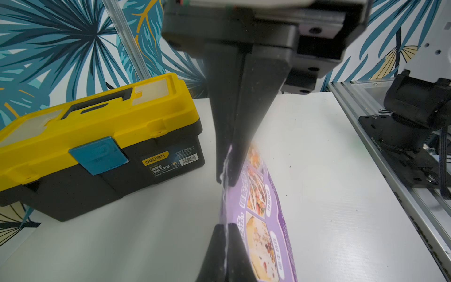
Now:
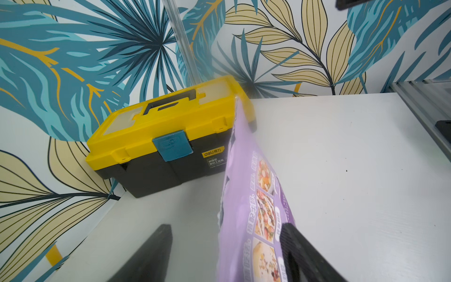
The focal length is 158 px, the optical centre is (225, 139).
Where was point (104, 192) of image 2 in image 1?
[14, 221]
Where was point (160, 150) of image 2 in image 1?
[83, 162]
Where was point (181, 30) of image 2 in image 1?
[121, 20]
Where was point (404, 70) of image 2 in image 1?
[336, 72]
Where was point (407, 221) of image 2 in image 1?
[336, 209]
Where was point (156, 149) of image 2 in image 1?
[76, 161]
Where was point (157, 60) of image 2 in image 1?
[91, 53]
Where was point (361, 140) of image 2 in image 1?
[303, 136]
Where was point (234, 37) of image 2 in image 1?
hidden
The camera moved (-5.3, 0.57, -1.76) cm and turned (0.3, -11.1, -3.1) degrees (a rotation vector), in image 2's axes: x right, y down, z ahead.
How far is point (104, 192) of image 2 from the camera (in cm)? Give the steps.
Same point in image 1: (14, 221)
Lens distortion: small, but non-square pixels can throw off triangulation
Estimated depth: about 42.4 cm
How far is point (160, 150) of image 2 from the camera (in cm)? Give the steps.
Same point in image 1: (83, 162)
Lens distortion: small
Without the rotation = (83, 162) rotated by (-0.3, 11.1, 3.1) degrees = (130, 154)
Disparity in x = 130 - 160 = -30 px
Pixels from centre = 130 - 225 = -95 px
Depth = (focal length * move right - pixels from centre * move ahead) / disparity = (158 * (-5.3) - (-95) * (-1.76)) / (-30) = (-837.4 - 167.2) / (-30) = -1004.6 / (-30) = 33.5 cm
